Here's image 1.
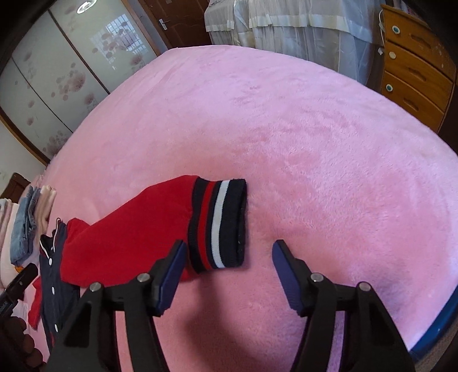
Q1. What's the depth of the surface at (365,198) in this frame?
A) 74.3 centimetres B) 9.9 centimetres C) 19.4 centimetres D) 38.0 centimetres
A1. B) 9.9 centimetres

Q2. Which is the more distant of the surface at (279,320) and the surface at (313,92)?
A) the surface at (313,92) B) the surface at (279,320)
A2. A) the surface at (313,92)

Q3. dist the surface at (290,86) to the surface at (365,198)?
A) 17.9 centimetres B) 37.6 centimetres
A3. A) 17.9 centimetres

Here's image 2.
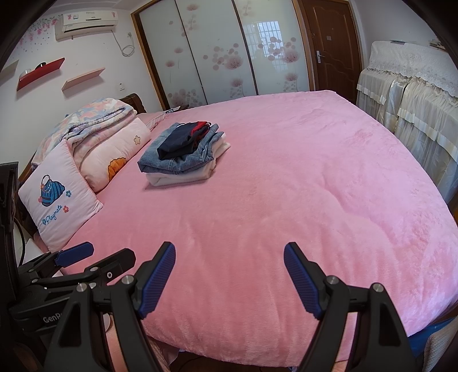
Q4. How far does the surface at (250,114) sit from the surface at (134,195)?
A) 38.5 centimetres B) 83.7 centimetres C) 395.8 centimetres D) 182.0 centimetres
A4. B) 83.7 centimetres

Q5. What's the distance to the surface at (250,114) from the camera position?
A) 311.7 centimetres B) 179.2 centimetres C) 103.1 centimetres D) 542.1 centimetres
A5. C) 103.1 centimetres

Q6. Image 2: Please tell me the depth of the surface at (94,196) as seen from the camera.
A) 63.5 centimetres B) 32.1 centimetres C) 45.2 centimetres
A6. A) 63.5 centimetres

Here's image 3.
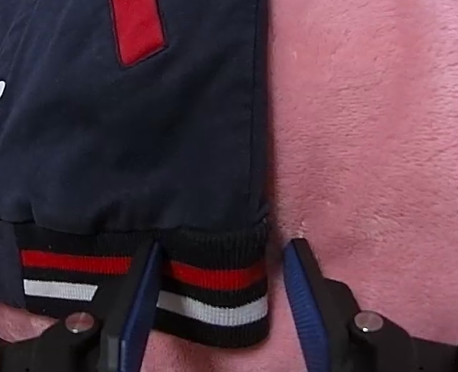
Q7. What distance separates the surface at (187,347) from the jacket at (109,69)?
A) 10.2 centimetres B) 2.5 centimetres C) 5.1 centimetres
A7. A) 10.2 centimetres

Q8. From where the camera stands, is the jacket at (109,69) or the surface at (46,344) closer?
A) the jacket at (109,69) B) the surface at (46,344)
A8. B) the surface at (46,344)

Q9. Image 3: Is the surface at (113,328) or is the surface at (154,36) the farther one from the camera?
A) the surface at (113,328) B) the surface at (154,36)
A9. B) the surface at (154,36)

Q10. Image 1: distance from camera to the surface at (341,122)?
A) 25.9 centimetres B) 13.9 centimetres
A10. B) 13.9 centimetres

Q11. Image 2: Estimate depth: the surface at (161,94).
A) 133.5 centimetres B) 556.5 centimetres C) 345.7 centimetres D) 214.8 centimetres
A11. D) 214.8 centimetres

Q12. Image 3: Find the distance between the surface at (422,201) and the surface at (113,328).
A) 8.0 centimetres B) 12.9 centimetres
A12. A) 8.0 centimetres

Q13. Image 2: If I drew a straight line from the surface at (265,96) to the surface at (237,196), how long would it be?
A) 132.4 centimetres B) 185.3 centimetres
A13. A) 132.4 centimetres

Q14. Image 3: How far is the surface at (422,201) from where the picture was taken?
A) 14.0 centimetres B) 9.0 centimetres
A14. B) 9.0 centimetres

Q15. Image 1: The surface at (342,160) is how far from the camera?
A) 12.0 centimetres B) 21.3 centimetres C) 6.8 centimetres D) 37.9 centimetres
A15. A) 12.0 centimetres

